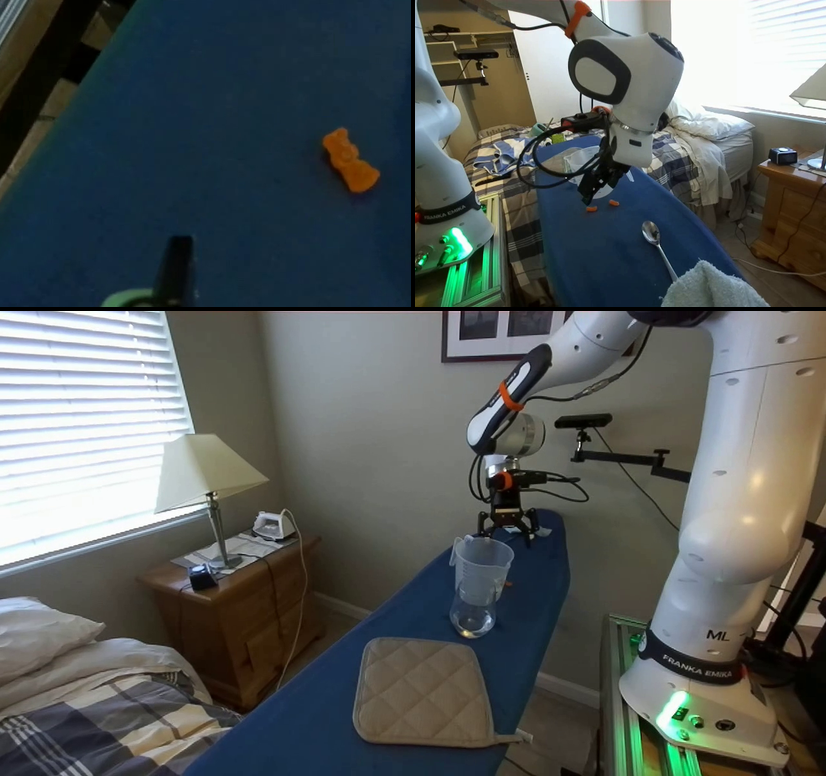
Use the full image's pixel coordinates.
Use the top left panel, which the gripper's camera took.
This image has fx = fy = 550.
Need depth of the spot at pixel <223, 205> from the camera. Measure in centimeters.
23.4 centimeters

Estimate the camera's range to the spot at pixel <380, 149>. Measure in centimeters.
23.1 centimeters

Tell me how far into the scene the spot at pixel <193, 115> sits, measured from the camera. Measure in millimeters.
246 millimeters

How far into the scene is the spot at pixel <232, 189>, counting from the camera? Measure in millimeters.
235 millimeters

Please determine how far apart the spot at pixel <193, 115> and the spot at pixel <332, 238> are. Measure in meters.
0.082 meters

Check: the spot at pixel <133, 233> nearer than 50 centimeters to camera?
yes

